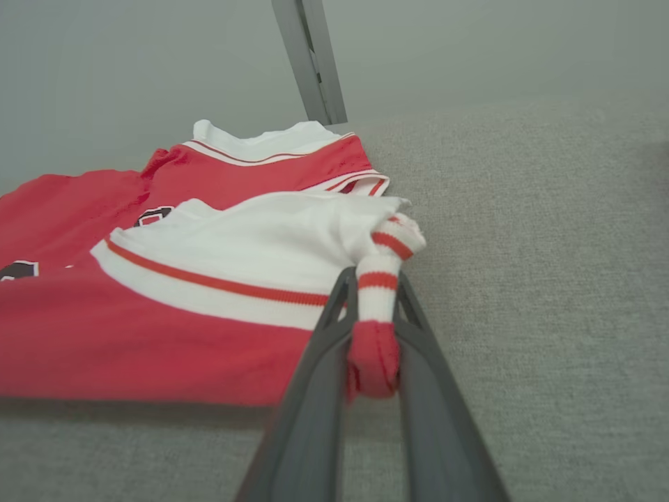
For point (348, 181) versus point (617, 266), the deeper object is point (348, 181).
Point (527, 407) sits 12.3 cm from the camera.
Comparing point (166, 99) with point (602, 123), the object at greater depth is point (166, 99).
